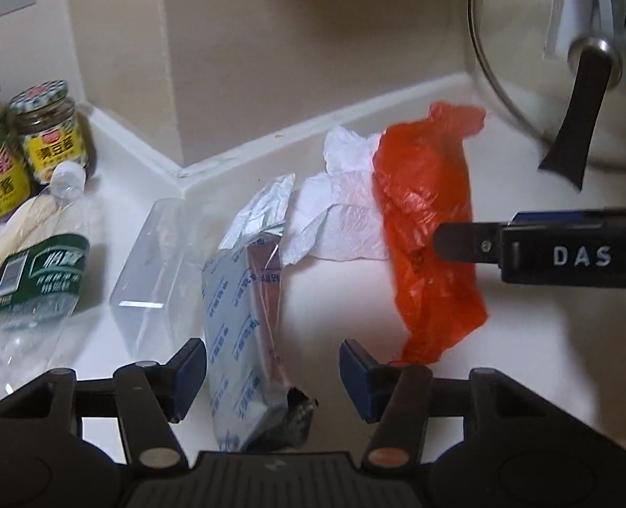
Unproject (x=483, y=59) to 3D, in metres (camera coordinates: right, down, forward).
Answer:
(0.228, -0.250, 0.430)

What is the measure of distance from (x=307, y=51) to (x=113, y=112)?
0.17m

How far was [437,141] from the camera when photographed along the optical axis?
0.22 m

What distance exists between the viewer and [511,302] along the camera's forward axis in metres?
0.25

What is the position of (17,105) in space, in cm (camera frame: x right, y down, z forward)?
(-25.4, -13.1, 25.0)

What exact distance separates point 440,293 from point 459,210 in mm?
50

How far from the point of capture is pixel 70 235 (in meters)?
0.23

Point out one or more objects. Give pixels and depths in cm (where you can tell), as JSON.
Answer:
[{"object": "orange plastic bag", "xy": [429, 234]}, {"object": "crushed clear bottle", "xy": [22, 296]}, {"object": "clear plastic box", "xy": [151, 261]}, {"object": "white counter", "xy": [520, 338], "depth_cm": 22.4}, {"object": "long foil packet", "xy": [245, 308], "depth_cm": 15.1}]

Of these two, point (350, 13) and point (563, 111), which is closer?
point (350, 13)

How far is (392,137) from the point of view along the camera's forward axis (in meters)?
0.23

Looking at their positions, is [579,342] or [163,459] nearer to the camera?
[163,459]

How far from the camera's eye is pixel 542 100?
0.45 m

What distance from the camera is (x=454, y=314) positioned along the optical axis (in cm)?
21.9

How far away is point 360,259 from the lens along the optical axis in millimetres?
270

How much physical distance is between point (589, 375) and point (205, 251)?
0.904ft

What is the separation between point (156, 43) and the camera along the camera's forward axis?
0.619ft

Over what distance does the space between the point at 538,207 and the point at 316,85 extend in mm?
242

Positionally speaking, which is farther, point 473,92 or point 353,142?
point 473,92
